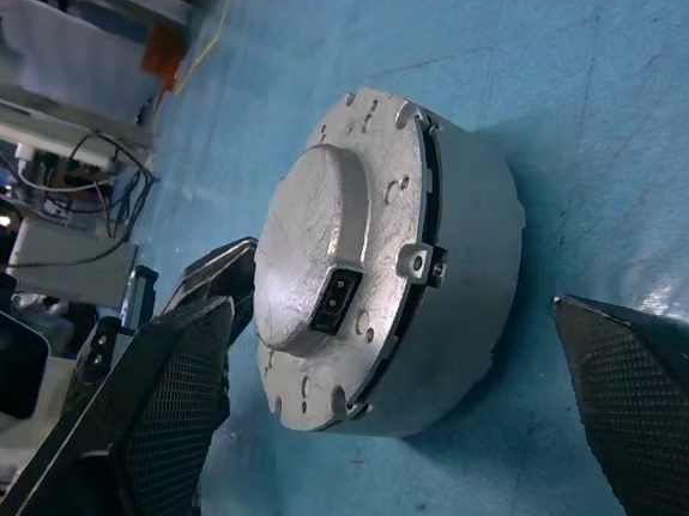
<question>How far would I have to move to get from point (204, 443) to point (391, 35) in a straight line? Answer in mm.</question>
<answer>191</answer>
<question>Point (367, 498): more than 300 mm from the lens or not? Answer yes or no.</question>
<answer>No</answer>
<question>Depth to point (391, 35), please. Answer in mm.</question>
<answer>212</answer>
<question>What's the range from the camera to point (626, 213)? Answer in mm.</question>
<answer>99</answer>
